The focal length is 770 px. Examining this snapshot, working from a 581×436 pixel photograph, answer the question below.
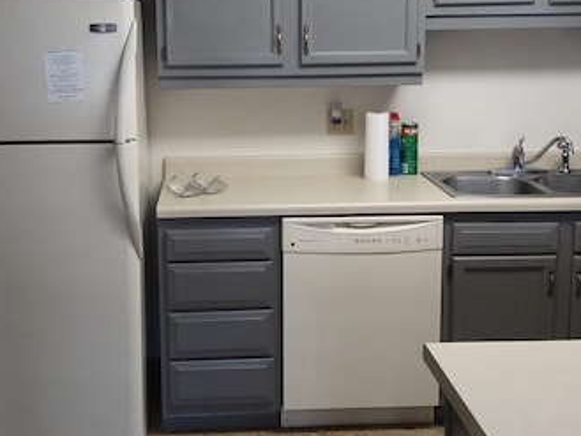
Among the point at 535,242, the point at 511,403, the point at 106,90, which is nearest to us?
the point at 511,403

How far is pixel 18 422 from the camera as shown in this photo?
2.77 meters

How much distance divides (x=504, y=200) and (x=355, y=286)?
0.64 metres

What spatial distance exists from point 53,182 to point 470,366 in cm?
159

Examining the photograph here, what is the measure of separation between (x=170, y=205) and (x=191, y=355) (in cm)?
58

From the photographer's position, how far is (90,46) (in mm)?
2484

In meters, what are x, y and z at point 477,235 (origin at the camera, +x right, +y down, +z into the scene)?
(0.70, 0.06, 2.94)

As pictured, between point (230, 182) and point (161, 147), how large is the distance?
36 cm

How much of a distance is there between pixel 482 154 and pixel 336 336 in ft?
3.60

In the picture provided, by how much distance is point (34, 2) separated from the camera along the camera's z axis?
2.43 m

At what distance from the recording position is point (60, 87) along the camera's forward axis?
8.19 ft

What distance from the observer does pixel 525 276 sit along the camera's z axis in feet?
9.85

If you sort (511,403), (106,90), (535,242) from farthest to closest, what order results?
1. (535,242)
2. (106,90)
3. (511,403)

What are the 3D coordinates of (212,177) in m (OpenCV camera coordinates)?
(-0.33, -0.18, 3.27)

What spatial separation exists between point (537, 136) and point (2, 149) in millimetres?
2270

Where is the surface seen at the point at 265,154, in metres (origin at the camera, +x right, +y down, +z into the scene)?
(-0.11, -0.28, 3.36)

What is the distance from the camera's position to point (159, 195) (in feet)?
10.1

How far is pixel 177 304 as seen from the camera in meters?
2.90

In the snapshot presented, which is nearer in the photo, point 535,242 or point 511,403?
point 511,403

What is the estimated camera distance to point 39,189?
101 inches

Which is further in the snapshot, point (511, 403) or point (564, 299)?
point (564, 299)

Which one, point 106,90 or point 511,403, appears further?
point 106,90

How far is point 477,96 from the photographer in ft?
11.1
